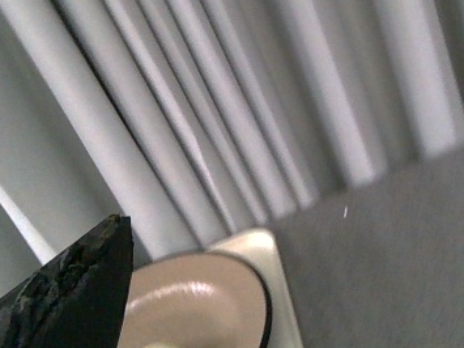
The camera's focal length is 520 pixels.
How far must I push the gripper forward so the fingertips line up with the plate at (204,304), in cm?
Around 26.3 centimetres forward.

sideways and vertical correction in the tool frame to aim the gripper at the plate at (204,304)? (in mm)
Move the gripper 89 millimetres left and 336 millimetres down.

